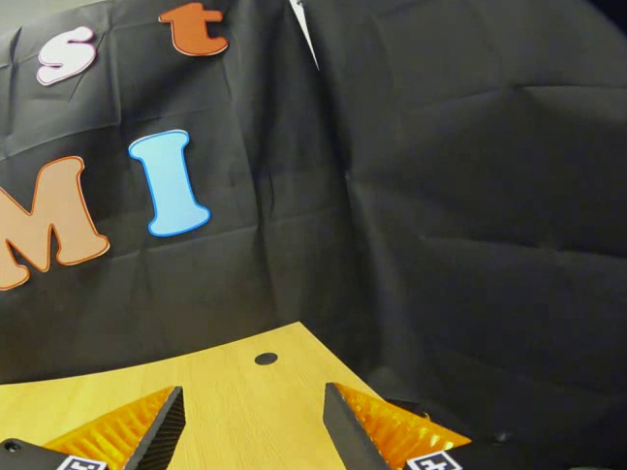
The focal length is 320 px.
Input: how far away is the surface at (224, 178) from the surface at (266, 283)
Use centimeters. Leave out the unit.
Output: 34.6
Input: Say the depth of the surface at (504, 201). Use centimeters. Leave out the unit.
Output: 57.5
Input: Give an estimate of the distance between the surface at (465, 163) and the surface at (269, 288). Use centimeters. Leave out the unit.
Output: 62.6
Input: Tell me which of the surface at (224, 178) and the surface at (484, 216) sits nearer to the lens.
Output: surface at (484, 216)
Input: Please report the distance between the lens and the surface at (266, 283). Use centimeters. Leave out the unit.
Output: 86.9
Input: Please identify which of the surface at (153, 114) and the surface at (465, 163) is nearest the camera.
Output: surface at (465, 163)
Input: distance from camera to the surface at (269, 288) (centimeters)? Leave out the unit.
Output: 87.5
